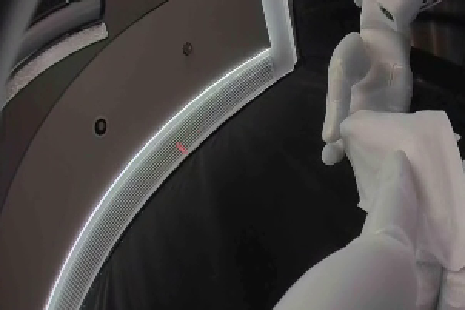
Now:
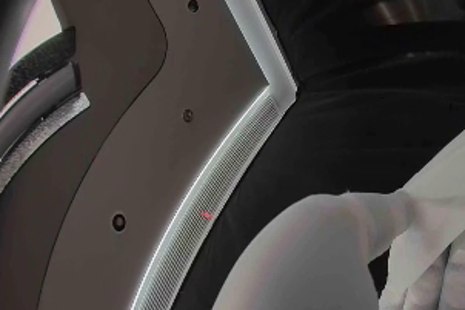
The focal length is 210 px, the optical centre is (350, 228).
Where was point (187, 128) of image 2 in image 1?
[183, 60]
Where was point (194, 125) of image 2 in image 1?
[190, 60]
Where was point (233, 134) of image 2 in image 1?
[224, 81]
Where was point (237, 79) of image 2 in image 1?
[242, 31]
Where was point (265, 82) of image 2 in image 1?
[268, 43]
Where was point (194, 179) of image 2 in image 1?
[178, 110]
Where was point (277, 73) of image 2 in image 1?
[282, 39]
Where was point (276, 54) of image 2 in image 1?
[285, 21]
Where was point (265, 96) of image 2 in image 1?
[264, 56]
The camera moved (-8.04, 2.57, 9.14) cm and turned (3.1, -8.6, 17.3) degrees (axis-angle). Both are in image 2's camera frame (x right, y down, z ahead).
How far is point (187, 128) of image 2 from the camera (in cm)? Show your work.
Same point in image 1: (183, 60)
Lens distortion: too large to triangulate
Depth ≈ 90.4 cm
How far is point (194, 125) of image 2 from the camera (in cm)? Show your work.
Same point in image 1: (190, 60)
Lens distortion: too large to triangulate
Depth ≈ 93.7 cm
